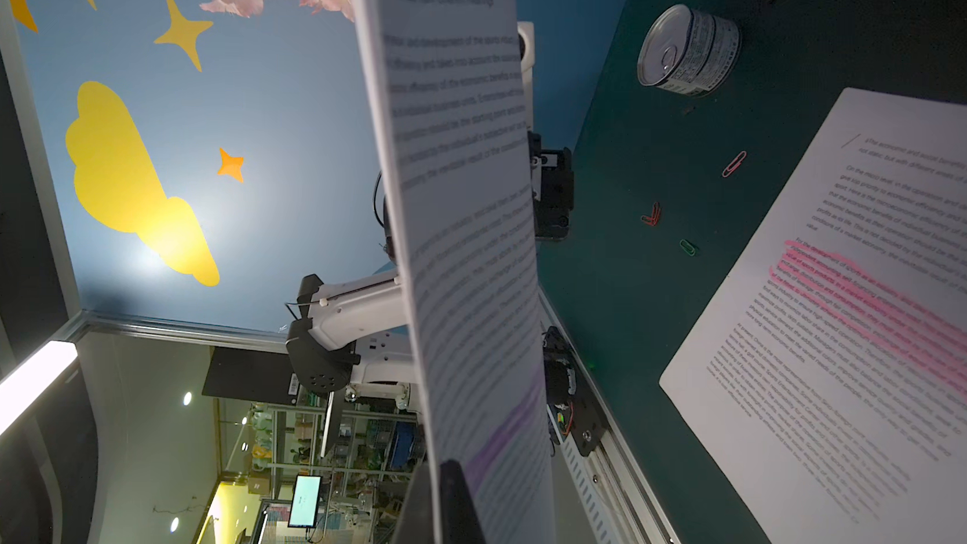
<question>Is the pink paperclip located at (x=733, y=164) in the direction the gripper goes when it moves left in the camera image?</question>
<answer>no</answer>
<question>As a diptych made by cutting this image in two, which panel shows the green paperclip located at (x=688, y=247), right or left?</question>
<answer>right</answer>
